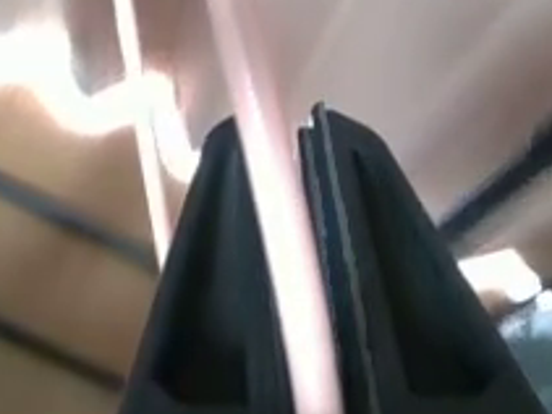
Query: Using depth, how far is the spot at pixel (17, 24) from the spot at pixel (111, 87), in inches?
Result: 5.7 inches
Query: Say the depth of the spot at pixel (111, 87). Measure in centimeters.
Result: 109.5 centimeters
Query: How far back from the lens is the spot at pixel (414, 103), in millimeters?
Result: 961 millimeters
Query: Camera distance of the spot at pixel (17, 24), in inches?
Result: 42.2 inches
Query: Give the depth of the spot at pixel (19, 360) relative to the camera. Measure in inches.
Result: 39.2 inches
